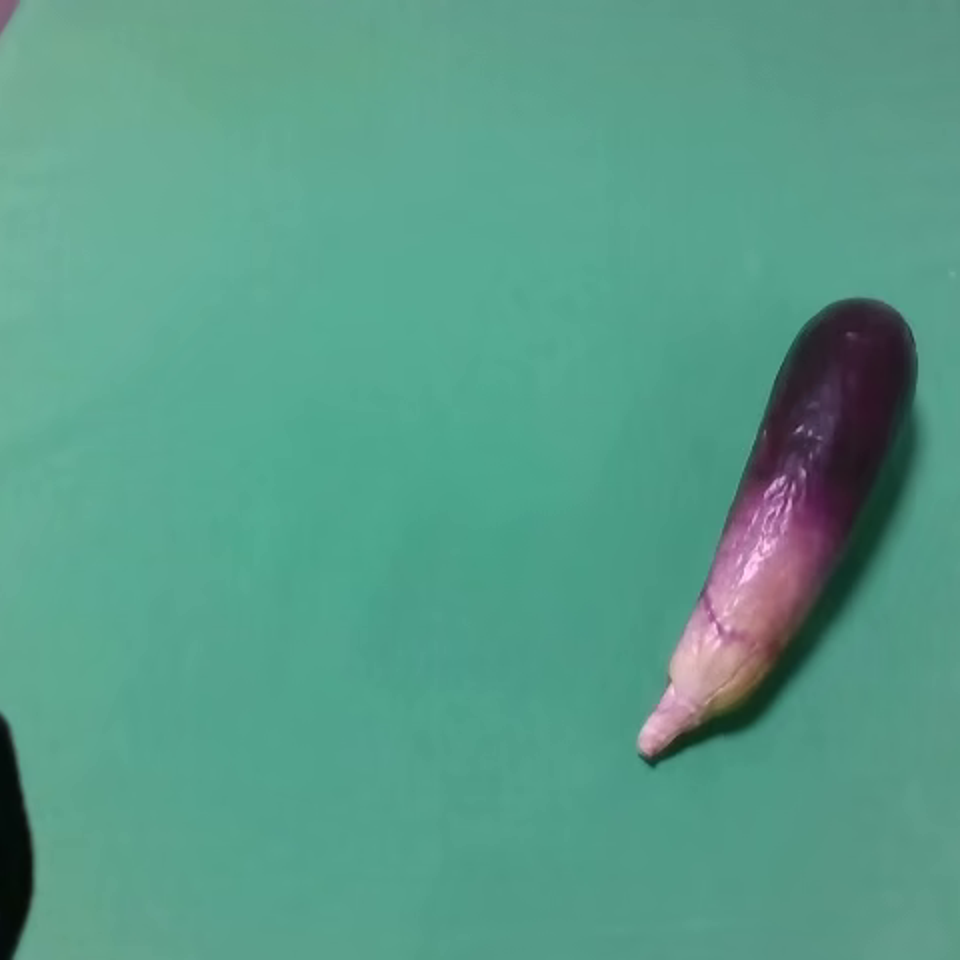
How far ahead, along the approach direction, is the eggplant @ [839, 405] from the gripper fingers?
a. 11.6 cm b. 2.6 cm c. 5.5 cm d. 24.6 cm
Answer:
d.
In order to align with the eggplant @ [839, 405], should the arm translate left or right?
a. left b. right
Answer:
b.
